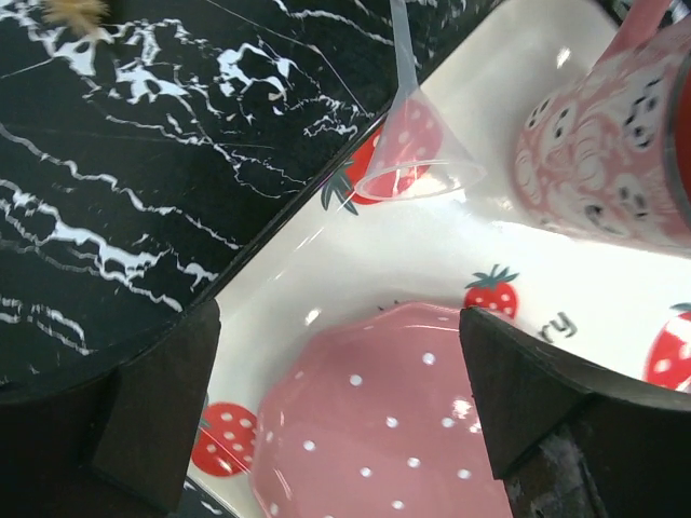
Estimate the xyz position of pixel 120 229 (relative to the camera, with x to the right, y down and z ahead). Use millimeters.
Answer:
(-133, -20, 245)

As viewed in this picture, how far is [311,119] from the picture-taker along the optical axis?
0.773 feet

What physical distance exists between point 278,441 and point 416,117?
199mm

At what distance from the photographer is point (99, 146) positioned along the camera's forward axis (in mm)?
238

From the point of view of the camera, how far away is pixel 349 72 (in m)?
0.23

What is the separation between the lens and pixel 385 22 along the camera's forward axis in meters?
0.23

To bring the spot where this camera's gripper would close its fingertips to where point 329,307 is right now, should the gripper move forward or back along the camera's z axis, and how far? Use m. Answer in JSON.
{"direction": "forward", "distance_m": 0.096}

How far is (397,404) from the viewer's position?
246 mm

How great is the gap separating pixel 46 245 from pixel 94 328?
0.185 feet

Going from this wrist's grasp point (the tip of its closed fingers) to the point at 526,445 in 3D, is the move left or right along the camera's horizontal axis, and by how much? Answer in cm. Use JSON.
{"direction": "right", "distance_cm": 4.4}

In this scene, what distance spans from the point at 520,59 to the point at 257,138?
0.15 meters

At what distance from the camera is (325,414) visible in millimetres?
246

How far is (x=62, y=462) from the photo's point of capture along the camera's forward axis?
0.212 feet

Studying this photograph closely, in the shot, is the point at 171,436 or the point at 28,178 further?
the point at 28,178

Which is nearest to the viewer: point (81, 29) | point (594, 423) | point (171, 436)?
point (594, 423)

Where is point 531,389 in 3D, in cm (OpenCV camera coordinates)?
(4.2, 2.9, 9.5)

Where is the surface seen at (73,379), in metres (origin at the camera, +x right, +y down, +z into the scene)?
(-0.052, 0.022, 0.080)

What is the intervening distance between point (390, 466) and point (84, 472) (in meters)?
0.21

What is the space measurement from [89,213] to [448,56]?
0.22m

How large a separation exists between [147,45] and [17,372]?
21.2 cm

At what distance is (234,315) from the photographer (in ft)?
0.80

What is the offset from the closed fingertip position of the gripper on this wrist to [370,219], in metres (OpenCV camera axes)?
(0.015, -0.044, 0.090)

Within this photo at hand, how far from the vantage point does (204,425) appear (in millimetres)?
256

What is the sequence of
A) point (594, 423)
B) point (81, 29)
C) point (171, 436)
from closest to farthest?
1. point (594, 423)
2. point (171, 436)
3. point (81, 29)

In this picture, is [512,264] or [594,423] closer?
[594,423]

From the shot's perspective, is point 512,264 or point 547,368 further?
point 512,264

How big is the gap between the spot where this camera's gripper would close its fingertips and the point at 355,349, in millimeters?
95
